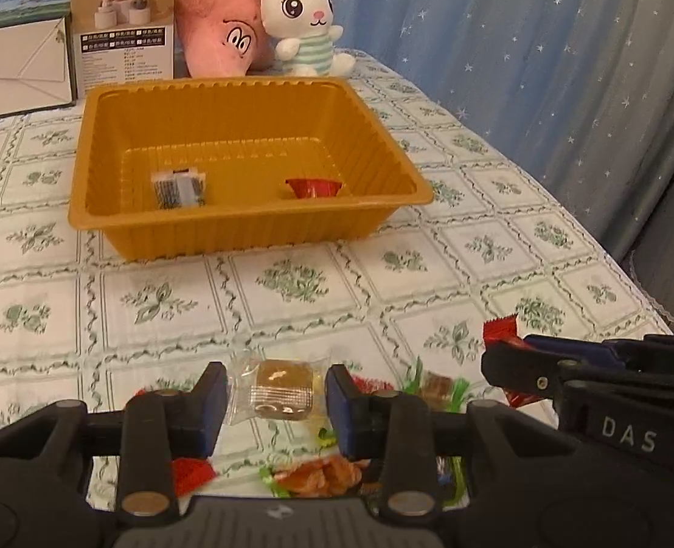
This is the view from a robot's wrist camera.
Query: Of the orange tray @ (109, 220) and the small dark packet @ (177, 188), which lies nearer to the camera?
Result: It's the orange tray.
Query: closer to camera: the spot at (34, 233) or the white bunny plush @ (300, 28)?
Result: Closer: the spot at (34, 233)
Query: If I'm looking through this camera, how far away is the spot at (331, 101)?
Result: Approximately 45.6 cm.
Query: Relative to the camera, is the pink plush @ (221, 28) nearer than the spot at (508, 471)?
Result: No
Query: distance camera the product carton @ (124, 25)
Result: 44.7 cm or so.
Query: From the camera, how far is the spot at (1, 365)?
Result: 22.9 cm from the camera.
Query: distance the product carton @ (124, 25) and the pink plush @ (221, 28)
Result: It's about 12.7 cm.
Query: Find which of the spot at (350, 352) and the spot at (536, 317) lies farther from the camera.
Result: I'd go with the spot at (536, 317).
